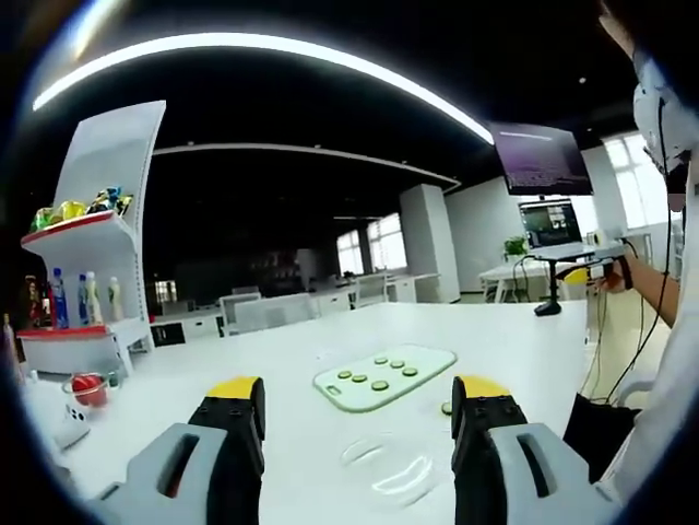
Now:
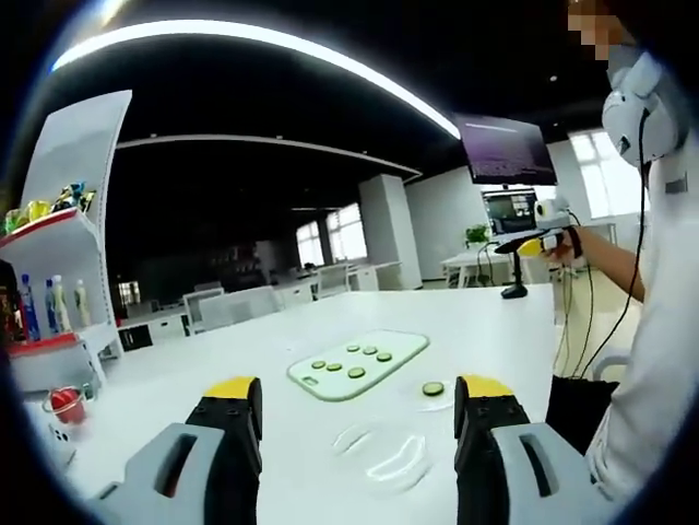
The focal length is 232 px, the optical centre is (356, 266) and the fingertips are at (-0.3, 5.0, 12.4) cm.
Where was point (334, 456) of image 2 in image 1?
[343, 466]
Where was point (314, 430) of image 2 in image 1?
[328, 438]
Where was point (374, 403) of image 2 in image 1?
[392, 416]
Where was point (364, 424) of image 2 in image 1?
[378, 438]
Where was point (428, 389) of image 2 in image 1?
[447, 408]
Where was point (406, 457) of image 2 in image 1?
[413, 475]
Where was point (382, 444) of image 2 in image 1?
[393, 459]
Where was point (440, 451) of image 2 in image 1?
[445, 471]
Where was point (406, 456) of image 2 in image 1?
[413, 474]
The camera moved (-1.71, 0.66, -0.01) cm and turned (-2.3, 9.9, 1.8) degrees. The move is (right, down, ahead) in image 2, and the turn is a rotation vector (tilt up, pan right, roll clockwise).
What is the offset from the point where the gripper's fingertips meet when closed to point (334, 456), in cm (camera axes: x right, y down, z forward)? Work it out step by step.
Same point in image 1: (343, 466)
Lens distortion: too large to triangulate
Depth by eye ≈ 19.5 cm
Right of the camera ≈ -2.4 cm
Down from the camera ≈ 21.4 cm
Offset = (right, down, depth) - fingertips = (-2.4, 21.4, 19.5) - (-0.3, 5.0, 12.4) = (-2.1, 16.4, 7.1) cm
Between the fingers? no
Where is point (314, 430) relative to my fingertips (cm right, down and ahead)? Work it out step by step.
Same point in image 1: (328, 438)
Lens distortion: too large to triangulate
Depth by eye ≈ 24.8 cm
Right of the camera ≈ -5.6 cm
Down from the camera ≈ 21.8 cm
Offset = (right, down, depth) - fingertips = (-5.6, 21.8, 24.8) - (-0.3, 5.0, 12.4) = (-5.3, 16.8, 12.4) cm
Between the fingers? no
